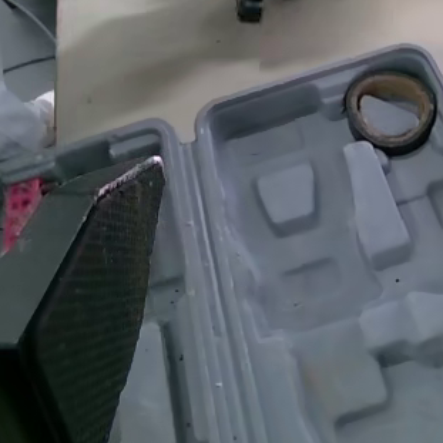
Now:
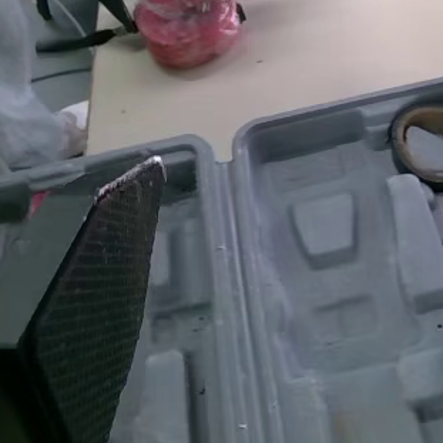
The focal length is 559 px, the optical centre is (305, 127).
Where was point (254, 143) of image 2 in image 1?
[215, 122]
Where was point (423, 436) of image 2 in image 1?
[385, 379]
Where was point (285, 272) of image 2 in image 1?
[252, 242]
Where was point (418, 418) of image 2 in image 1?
[380, 364]
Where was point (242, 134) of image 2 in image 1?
[204, 114]
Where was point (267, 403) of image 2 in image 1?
[240, 362]
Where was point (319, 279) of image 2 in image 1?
[285, 246]
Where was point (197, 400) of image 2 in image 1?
[176, 366]
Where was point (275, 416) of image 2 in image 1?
[248, 373]
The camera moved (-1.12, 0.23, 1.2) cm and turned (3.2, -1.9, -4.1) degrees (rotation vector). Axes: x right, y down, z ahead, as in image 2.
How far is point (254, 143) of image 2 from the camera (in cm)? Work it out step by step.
Same point in image 1: (215, 122)
Lens distortion: small
Corrected for the turn = (215, 122) rotated by (-3.2, 1.9, 4.1) degrees = (233, 147)
Shift in x = 233 − 254 = -21 px
Pixels from centre = 233 − 305 = -72 px
Depth = (focal length × move right − pixels from centre × move ahead) / shift = (559 × (-1.12) − (-72) × 1.2) / (-21) = (-626.08 − (-86.4)) / (-21) = -539.68 / (-21) = 25.7 cm
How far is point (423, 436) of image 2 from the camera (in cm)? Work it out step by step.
Same point in image 1: (385, 379)
Lens distortion: too large to triangulate
Estimated depth ≈ 19.1 cm
